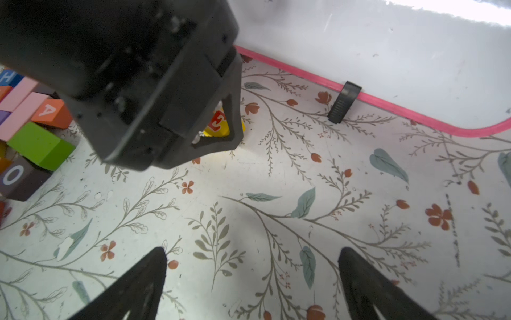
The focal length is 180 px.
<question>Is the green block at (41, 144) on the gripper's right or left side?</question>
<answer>left</answer>
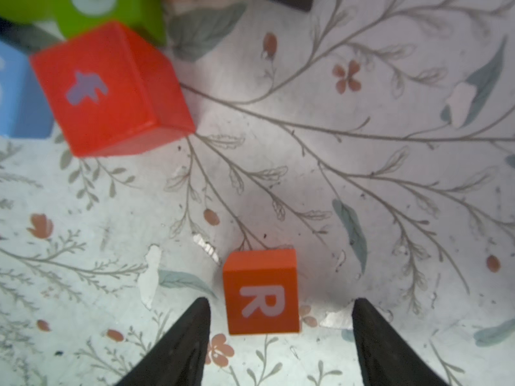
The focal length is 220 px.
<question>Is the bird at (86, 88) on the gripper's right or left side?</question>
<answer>left</answer>
